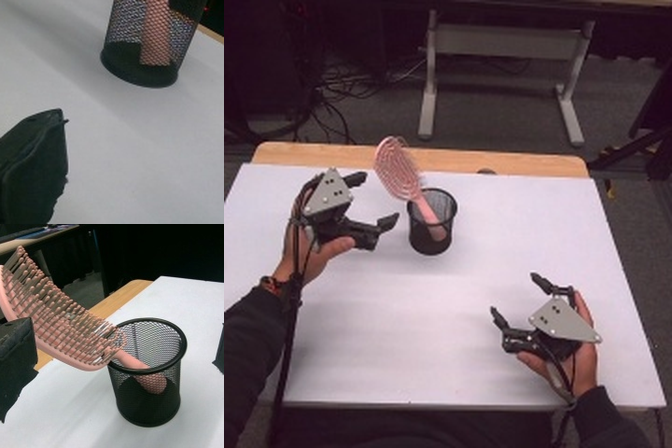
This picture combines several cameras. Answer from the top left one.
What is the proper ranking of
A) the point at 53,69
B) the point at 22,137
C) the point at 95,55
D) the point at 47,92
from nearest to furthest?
the point at 22,137 → the point at 47,92 → the point at 53,69 → the point at 95,55

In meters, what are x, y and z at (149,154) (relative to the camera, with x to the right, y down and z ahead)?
(0.027, 0.030, 0.210)

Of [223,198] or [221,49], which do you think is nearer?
[223,198]

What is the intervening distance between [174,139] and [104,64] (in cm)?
11.0

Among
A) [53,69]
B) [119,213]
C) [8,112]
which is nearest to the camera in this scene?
[119,213]

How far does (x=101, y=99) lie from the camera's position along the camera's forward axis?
0.825 feet

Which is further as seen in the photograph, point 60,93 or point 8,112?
point 60,93

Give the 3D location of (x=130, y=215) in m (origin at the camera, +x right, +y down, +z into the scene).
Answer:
(0.011, 0.058, 0.169)

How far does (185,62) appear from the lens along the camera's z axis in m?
0.35

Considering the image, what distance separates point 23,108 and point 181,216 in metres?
0.13

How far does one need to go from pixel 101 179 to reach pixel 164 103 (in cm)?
11.0

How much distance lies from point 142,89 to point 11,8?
183mm

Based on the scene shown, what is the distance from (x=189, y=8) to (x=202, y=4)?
0.66 inches

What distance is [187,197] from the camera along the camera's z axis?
0.611ft

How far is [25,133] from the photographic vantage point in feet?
0.25

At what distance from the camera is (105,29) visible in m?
0.37

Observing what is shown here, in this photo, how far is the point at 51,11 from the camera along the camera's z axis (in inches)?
14.57

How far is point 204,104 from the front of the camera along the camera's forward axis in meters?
0.28

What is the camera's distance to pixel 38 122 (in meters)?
0.08

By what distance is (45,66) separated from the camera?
0.895 feet

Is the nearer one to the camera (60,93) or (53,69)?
(60,93)

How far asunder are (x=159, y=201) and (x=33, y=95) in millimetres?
124

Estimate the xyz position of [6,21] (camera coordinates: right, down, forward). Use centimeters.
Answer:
(-10.6, -9.3, 32.3)
